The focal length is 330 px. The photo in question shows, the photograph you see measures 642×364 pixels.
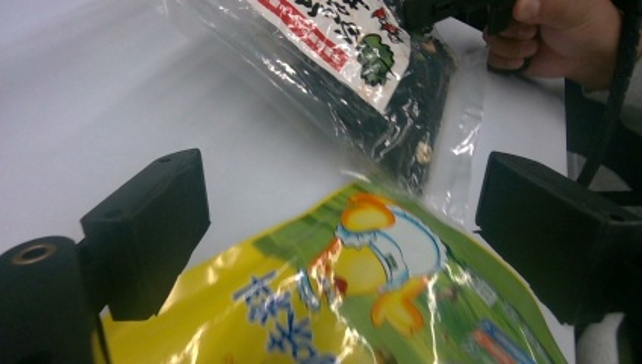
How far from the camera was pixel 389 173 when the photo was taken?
21.1 centimetres

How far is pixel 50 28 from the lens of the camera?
0.213m

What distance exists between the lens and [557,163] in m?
0.272

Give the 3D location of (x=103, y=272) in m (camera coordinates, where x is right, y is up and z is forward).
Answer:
(-0.043, -0.018, 0.065)

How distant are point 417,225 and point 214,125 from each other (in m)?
0.133

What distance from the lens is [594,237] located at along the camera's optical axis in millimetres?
62

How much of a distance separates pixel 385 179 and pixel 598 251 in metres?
0.145

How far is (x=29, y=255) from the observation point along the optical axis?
6.1cm

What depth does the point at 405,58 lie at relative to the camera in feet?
0.751

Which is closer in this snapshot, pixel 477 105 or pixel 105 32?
pixel 105 32

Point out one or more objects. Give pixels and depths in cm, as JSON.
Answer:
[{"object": "seasoning pouch", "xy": [364, 304], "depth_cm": 14.2}]

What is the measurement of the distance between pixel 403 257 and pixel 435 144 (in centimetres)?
11.5

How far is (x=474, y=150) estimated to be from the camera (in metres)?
0.254

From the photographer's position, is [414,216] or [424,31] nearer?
[414,216]

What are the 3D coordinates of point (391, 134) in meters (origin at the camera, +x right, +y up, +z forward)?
(0.045, 0.031, 0.213)

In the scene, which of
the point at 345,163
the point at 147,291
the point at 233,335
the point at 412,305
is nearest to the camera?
the point at 147,291

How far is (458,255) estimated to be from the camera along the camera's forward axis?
0.166 meters

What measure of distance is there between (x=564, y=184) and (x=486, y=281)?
103 millimetres
